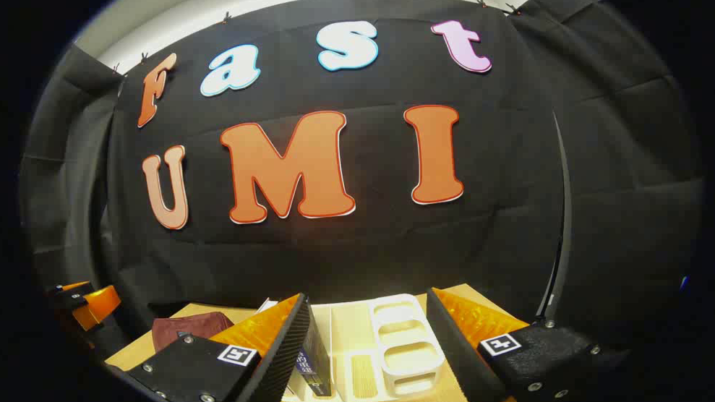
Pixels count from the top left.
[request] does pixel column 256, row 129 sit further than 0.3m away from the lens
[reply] yes
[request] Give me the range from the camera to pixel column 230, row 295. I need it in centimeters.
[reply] 70.0cm
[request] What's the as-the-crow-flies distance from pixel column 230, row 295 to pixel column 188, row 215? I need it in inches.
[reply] 14.3in
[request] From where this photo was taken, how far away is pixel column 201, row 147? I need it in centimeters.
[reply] 63.8cm
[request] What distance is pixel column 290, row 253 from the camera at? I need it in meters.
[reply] 0.678m
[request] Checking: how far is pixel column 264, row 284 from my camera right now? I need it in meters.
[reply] 0.693m
